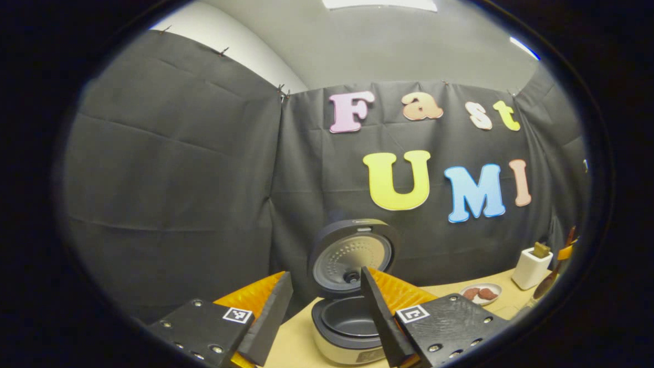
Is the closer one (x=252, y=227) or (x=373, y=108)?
(x=252, y=227)

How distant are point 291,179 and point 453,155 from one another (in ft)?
3.003

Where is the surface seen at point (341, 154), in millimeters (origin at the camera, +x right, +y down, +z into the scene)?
(77, -180, 942)

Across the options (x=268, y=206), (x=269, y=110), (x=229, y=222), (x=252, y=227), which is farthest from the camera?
(x=269, y=110)

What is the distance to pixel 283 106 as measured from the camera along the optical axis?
117.8 cm

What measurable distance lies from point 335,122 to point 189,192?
2.932 feet

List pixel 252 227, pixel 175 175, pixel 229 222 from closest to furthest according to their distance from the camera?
pixel 175 175 → pixel 229 222 → pixel 252 227

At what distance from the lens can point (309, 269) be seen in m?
0.362

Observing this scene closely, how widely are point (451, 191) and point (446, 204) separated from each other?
8.0cm

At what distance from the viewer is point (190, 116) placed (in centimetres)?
56.0

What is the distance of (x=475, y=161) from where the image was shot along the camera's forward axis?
70.8 cm

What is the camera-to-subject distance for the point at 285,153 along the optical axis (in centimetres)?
103.3

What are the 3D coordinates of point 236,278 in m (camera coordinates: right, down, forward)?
(-0.430, 0.515, 0.649)

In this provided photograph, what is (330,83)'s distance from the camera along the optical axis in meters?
2.677

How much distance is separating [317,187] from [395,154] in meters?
0.452

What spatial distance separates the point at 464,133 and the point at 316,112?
37.53 inches

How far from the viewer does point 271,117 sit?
1088mm

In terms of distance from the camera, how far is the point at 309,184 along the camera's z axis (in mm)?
941

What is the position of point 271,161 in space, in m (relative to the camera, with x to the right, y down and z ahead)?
(-0.341, -0.155, 1.048)

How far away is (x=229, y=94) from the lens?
2.531 ft

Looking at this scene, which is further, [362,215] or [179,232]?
[362,215]

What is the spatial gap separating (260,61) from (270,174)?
1.781 m

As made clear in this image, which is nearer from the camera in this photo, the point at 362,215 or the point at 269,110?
the point at 362,215
